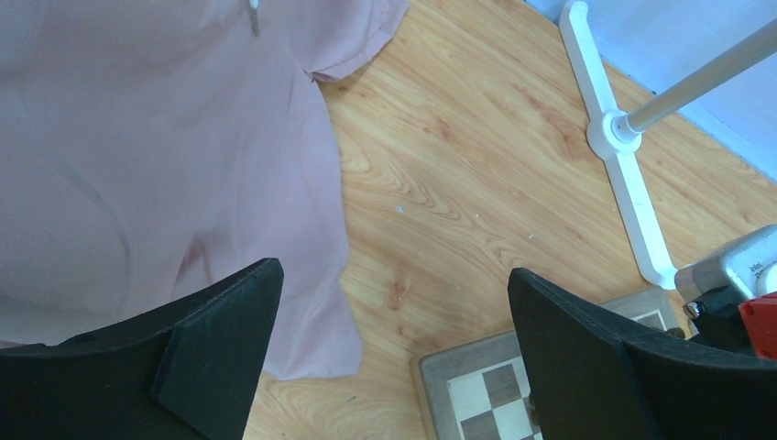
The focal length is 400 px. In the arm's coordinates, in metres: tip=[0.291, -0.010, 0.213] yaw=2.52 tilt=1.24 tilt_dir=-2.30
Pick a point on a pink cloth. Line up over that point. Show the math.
Pink cloth: pixel (156, 165)
Going straight down, the gripper lands at: (324, 321)
Offset right in the image: about -0.108 m
Offset up in the image: about 0.059 m
Image right, in the arm's axes = (cos(yaw), sin(yaw)) = (cos(2.52), sin(2.52)) = (-0.813, 0.582)
Image up, in the arm's axes = (-sin(yaw), cos(yaw)) = (-0.582, -0.813)
Move = offset right * image right + offset up * image up = -0.108 * (-0.813, 0.582) + 0.059 * (-0.582, -0.813) = (0.053, -0.111) m
Target = tip + move = (0.291, -0.010) + (0.053, -0.111) = (0.344, -0.121) m
Length of the move = sqrt(0.053^2 + (-0.111)^2) = 0.123 m
Lined up before the move (within 0.02 m)? 0.123 >= 0.02, so no
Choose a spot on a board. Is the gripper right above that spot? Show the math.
Board: pixel (476, 385)
Going straight down, the gripper lands at: (324, 321)
Offset right in the image: about 0.128 m
Offset up in the image: about -0.047 m
Image right, in the arm's axes = (cos(yaw), sin(yaw)) = (cos(2.52), sin(2.52)) = (-0.813, 0.582)
Image up, in the arm's axes = (-sin(yaw), cos(yaw)) = (-0.582, -0.813)
Move = offset right * image right + offset up * image up = 0.128 * (-0.813, 0.582) + (-0.047) * (-0.582, -0.813) = (-0.077, 0.113) m
Target = tip + move = (0.291, -0.010) + (-0.077, 0.113) = (0.214, 0.103) m
Length of the move = sqrt((-0.077)^2 + 0.113^2) = 0.137 m
Lined up (within 0.02 m)? 0.137 >= 0.02, so no
